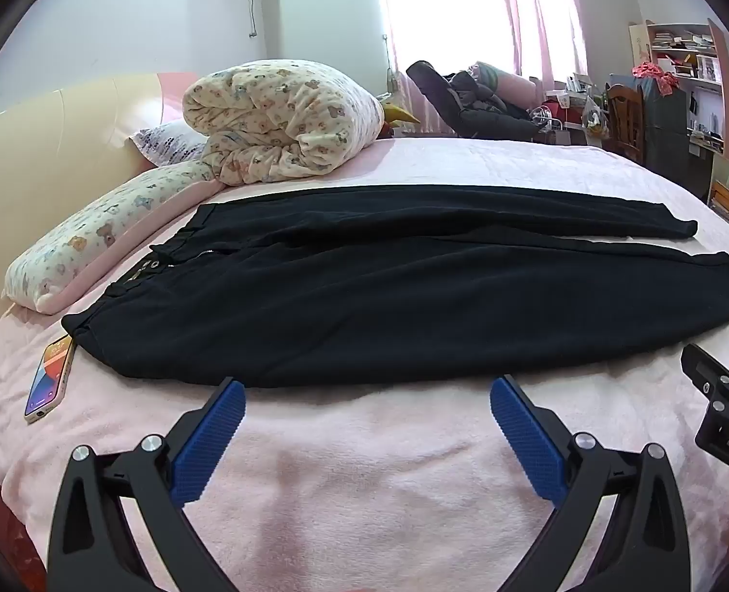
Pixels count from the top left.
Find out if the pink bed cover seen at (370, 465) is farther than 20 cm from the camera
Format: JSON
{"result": false}
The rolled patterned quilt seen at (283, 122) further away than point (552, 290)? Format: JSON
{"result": true}
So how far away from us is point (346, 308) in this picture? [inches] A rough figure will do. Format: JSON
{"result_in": 8}
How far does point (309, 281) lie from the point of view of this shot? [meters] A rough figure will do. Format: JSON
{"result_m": 0.26}
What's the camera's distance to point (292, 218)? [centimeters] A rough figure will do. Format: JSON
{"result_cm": 36}
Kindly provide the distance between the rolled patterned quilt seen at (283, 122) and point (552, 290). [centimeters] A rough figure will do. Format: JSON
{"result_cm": 67}
